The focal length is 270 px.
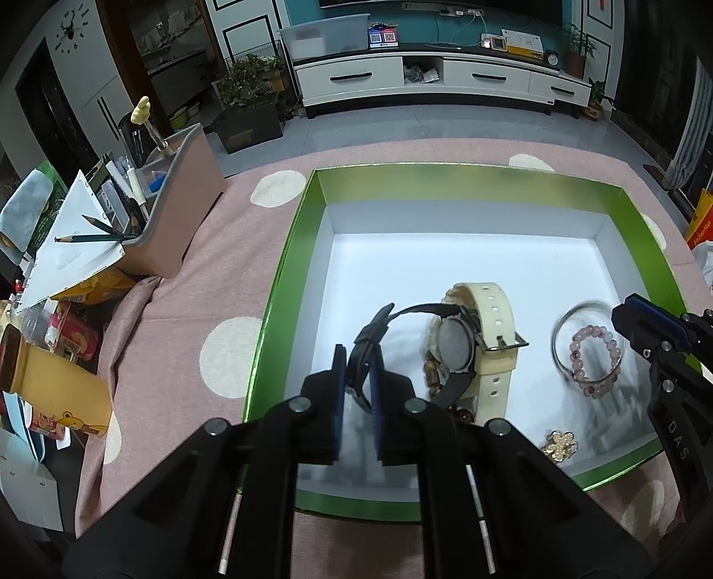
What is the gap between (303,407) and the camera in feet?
0.237

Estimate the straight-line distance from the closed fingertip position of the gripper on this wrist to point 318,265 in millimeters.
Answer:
89

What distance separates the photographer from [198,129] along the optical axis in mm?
255

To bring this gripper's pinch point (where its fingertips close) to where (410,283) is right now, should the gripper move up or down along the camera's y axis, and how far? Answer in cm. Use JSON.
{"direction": "up", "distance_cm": 3.4}

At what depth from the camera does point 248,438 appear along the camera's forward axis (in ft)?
0.210

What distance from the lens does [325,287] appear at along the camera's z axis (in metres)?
0.216

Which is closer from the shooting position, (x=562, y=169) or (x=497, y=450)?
(x=497, y=450)

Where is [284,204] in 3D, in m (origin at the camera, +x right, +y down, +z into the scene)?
(-0.080, -0.087, 0.289)

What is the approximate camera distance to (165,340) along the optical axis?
21.0cm

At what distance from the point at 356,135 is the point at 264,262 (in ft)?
4.156

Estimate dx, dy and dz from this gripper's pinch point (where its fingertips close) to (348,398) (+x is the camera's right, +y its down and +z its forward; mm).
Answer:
(-5, 41, 36)

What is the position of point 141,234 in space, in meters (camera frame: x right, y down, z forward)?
(-0.208, -0.046, 0.203)

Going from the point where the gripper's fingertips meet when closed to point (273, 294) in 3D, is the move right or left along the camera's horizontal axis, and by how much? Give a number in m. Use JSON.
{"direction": "left", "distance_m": 0.041}

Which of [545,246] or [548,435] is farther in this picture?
[545,246]

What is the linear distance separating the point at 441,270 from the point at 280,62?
5.752 ft

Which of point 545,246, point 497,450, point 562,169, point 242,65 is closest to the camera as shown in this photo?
point 497,450

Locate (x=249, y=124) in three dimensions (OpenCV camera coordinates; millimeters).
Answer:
(-603, -889, 1274)

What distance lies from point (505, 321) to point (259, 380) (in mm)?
117

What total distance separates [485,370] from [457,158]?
274 mm

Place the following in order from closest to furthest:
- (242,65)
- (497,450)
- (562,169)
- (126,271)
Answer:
(497,450), (126,271), (562,169), (242,65)

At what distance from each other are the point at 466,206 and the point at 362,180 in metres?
0.085

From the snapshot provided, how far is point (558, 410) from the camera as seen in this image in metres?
0.134

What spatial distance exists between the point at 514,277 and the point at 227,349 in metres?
0.239

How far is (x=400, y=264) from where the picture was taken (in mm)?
219

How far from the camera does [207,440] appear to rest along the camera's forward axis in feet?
0.180

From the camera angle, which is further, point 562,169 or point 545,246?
point 562,169

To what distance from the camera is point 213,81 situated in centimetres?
240.1
